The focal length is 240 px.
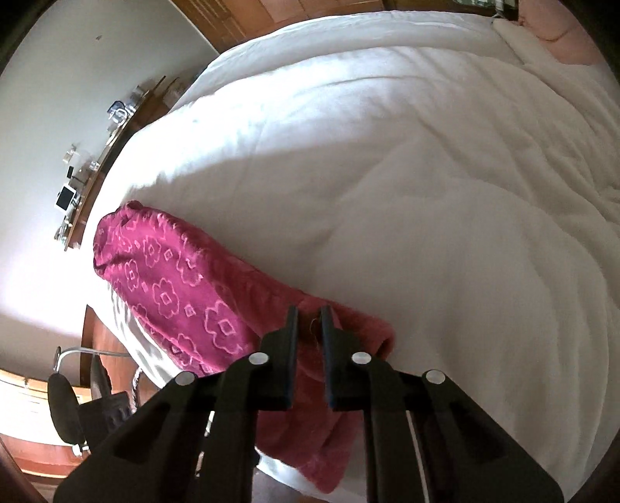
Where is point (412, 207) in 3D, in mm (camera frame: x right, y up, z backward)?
(102, 46, -219)

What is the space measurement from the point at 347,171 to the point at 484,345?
24.4 cm

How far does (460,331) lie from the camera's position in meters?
0.157

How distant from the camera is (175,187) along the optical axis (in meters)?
0.463

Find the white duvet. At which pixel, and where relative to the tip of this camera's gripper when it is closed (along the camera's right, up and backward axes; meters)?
(426, 162), offset (0.135, 0.141, -0.110)

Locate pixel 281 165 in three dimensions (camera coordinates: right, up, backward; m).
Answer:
(-0.039, 0.131, -0.339)

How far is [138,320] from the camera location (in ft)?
1.336

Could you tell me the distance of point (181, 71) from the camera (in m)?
2.479

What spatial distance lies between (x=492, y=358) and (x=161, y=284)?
0.473 metres

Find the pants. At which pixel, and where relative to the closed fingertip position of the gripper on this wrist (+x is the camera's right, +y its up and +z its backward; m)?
(186, 282), offset (-0.183, -0.007, -0.197)

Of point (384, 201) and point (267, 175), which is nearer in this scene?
point (384, 201)

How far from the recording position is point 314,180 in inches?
12.17

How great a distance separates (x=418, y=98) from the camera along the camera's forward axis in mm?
264

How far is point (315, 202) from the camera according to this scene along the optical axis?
0.993 feet

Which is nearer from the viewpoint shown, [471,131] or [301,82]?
[471,131]

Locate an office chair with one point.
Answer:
(66, 406)

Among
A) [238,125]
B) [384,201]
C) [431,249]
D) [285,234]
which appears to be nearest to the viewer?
[431,249]

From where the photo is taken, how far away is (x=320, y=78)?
35.5cm

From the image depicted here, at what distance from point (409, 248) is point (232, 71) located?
132.7 centimetres

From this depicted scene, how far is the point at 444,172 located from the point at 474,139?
0.263 ft
